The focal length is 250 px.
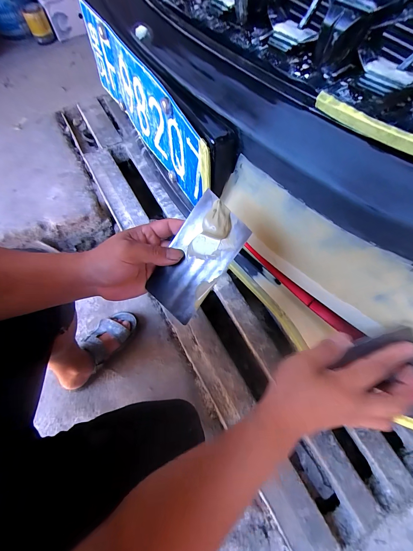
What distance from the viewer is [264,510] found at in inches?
23.48

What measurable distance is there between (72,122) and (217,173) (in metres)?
1.221

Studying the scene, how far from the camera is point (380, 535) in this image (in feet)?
1.909

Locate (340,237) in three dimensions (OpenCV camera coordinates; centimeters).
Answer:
(13.2, -3.8, 24.8)

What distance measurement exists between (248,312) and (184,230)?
546 mm

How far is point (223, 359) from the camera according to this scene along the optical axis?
0.734 metres

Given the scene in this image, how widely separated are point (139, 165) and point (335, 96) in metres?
0.966

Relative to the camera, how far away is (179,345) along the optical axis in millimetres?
757

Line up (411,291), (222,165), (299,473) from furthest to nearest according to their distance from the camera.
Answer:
(299,473) → (222,165) → (411,291)

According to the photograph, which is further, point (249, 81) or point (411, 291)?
point (249, 81)

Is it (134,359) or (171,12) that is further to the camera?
(134,359)

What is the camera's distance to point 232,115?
269 millimetres

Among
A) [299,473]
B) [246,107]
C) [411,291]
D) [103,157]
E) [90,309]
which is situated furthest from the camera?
[103,157]

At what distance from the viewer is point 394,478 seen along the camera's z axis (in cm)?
62.5

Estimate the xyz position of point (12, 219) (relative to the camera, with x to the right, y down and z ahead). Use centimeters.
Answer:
(-74.5, -21.3, 96.8)

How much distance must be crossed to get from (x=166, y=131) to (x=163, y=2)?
0.141 meters

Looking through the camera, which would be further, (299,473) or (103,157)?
(103,157)

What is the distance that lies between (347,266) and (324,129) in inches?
5.26

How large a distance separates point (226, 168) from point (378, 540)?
2.856 feet

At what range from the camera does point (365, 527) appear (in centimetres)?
58.8

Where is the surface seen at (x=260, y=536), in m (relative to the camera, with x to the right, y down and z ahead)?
(0.123, 0.596, 0.576)

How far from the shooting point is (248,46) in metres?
0.263

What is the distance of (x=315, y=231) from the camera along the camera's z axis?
270 millimetres
